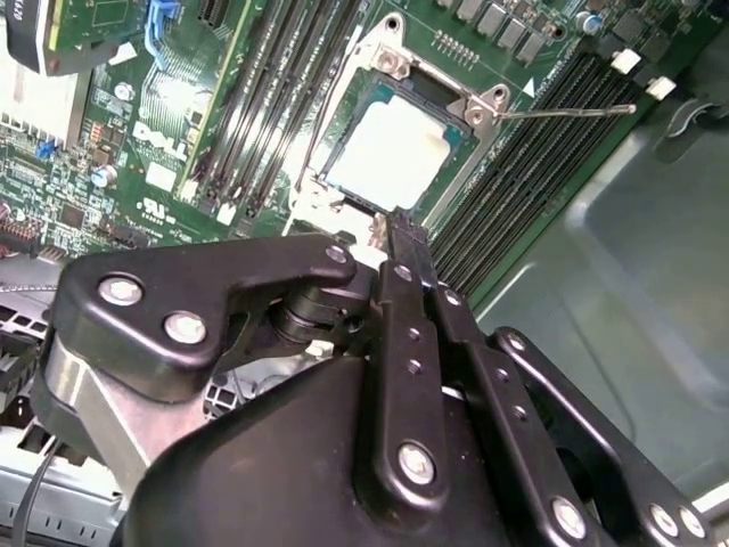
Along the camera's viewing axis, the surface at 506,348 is 0.119 m out.
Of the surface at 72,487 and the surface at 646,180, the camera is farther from the surface at 72,487.
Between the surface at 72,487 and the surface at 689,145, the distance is 0.335 m.
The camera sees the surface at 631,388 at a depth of 0.154 m.
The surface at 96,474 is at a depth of 0.234 m.
